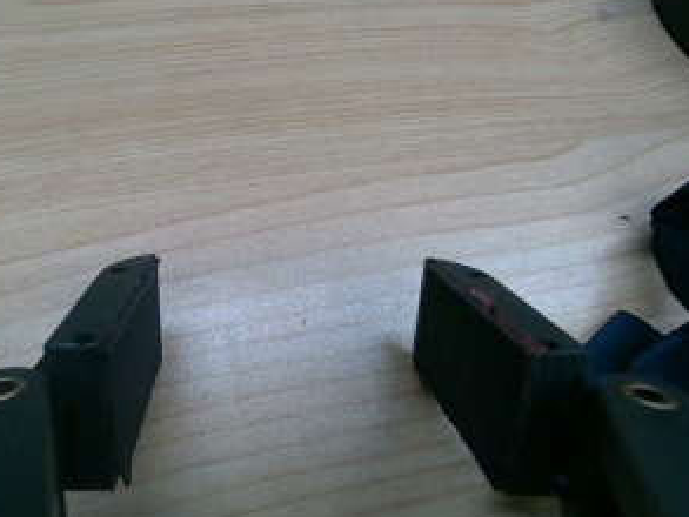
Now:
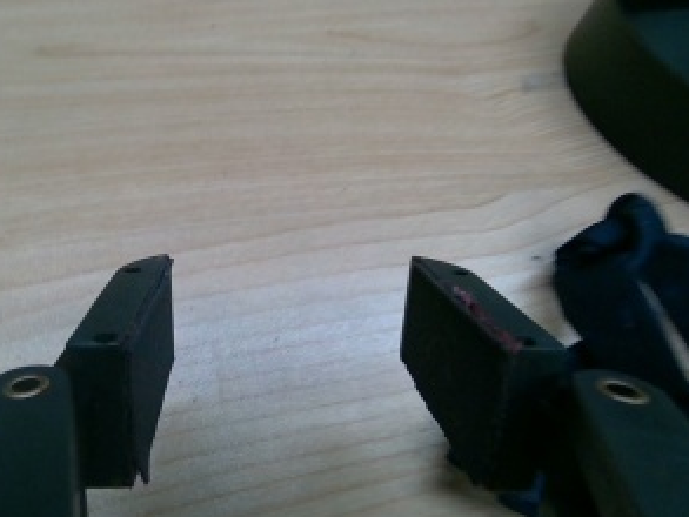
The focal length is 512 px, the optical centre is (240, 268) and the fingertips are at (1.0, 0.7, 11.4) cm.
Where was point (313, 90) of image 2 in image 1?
[345, 30]
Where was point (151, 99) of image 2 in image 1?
[157, 47]
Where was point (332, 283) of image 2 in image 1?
[371, 253]
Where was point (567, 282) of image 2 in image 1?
[670, 246]
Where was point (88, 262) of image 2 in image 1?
[82, 233]
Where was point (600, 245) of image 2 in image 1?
out of view
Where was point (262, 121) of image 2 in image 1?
[285, 66]
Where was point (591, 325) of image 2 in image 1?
out of view
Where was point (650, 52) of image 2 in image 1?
out of view
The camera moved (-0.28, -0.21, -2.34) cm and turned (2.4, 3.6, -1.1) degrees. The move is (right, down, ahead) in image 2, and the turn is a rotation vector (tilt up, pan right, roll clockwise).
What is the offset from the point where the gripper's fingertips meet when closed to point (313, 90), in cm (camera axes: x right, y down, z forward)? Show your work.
Match in image 1: (345, 30)
Lens distortion: small
Corrected for the turn = (345, 30) rotated by (-2.4, -3.6, 1.1) degrees = (314, 60)
Parallax in y = 60 − 90 = -30 px
Pixels from centre = 60 − 268 = -208 px
Depth = (focal length × move down − pixels from centre × move ahead) / parallax = (512 × (-0.21) − (-208) × (-2.34)) / (-30) = (-107.52 − 486.72) / (-30) = -594.24 / (-30) = 19.8 cm
Right of the camera = (x − centre x) × depth / focal length = (313 − 240) × 19.8 / 512 = 2.8 cm
Down from the camera = (y − centre y) × depth / focal length = (90 − 268) × 19.8 / 512 = -6.9 cm
From the fingertips = (right, down, depth) − fingertips = (2.8, -6.9, 19.8) − (1.0, 0.7, 11.4) = (1.8, -7.6, 8.4) cm
Would closing now pinch that exact spot? no
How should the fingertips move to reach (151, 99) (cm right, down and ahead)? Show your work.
Match in image 1: (157, 47)
Lens distortion: small
Corrected for the turn = (157, 47) rotated by (-2.4, -3.6, 1.1) degrees = (129, 68)
Parallax in y = 68 − 99 = -31 px
Pixels from centre = 68 − 268 = -200 px
Depth = (focal length × move down − pixels from centre × move ahead) / parallax = (512 × (-0.21) − (-200) × (-2.34)) / (-31) = (-107.52 − 468) / (-31) = -575.52 / (-31) = 18.6 cm
Right of the camera = (x − centre x) × depth / focal length = (151 − 240) × 18.6 / 512 = -3.2 cm
Down from the camera = (y − centre y) × depth / focal length = (99 − 268) × 18.6 / 512 = -6.1 cm
From the fingertips = (right, down, depth) − fingertips = (-3.2, -6.1, 18.6) − (1.0, 0.7, 11.4) = (-4.2, -6.8, 7.2) cm
Would closing now pinch that exact spot? no
